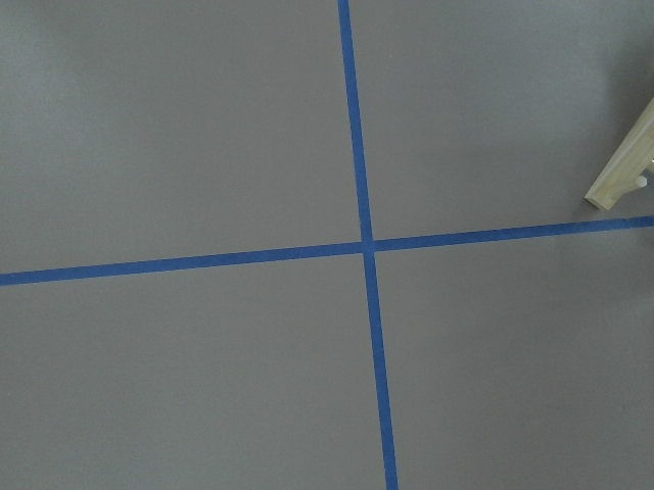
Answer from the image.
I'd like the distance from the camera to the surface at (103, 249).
The depth is 40.5 centimetres.

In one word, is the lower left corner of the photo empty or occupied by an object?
Empty

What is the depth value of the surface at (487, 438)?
I'd say 40.5 centimetres.

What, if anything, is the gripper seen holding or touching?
Nothing visible

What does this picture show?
A plain grey surface is crossed by two blue lines, with part of a pale, wood-like object at the right edge.

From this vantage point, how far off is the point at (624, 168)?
41.4 centimetres from the camera.

